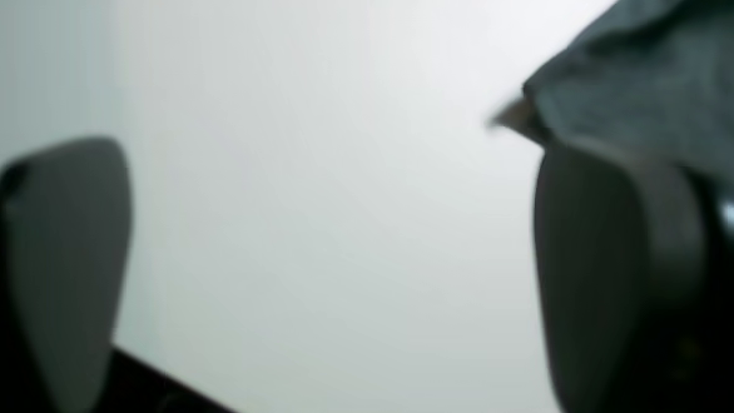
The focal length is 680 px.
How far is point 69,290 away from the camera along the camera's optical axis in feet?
0.275

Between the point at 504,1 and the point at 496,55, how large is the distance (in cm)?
1.9

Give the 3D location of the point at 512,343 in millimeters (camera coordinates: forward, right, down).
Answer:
(217, 46, 44)

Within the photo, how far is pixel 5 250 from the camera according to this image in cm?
7.1

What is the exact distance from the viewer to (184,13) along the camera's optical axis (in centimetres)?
22.2

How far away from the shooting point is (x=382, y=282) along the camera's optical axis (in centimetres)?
21.6

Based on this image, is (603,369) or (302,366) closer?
(603,369)

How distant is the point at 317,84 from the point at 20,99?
0.312ft

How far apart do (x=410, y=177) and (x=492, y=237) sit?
0.033 meters

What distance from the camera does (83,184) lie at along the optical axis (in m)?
0.089

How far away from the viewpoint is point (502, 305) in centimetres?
21.8

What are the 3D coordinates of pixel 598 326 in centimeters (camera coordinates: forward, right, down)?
(8.0, 2.7, 1.4)

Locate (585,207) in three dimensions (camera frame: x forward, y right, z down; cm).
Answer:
(8.5, 2.7, 0.0)

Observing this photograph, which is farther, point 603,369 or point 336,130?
point 336,130

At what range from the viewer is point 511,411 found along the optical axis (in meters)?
0.214

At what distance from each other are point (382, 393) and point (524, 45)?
0.123 m

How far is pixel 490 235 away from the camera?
0.220 metres

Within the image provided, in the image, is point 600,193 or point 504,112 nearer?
point 600,193

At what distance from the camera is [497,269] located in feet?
0.719

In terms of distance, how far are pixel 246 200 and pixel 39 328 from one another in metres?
0.140

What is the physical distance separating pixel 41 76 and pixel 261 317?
0.104 metres
